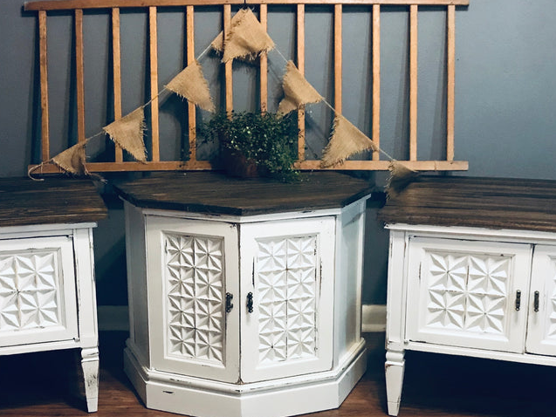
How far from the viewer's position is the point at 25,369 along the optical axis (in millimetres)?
2445

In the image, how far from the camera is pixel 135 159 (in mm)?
2558

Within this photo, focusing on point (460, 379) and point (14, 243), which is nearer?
point (14, 243)

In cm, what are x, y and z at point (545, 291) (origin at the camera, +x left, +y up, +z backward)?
(-72, -22, -196)

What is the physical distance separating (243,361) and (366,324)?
829 mm

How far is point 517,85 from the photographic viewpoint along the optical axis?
8.32 ft

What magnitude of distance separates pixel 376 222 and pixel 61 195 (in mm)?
1152

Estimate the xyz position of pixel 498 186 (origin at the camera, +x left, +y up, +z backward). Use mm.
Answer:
(-703, 71, -2312)

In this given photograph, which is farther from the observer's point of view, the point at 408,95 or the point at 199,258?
the point at 408,95

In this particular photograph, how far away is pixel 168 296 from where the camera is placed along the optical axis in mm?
2116

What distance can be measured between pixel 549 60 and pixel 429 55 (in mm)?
411

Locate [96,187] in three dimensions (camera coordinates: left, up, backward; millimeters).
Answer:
(660, 78, -2586)

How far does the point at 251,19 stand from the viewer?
244 cm

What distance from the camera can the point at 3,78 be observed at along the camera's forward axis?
254 cm

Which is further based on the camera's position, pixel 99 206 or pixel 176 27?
pixel 176 27

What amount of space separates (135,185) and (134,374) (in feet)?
2.00

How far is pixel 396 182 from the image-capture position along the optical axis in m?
2.47

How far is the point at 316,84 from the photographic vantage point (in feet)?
8.38

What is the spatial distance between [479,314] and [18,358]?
159cm

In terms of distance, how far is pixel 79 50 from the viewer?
2482 millimetres

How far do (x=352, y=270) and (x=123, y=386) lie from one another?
84cm
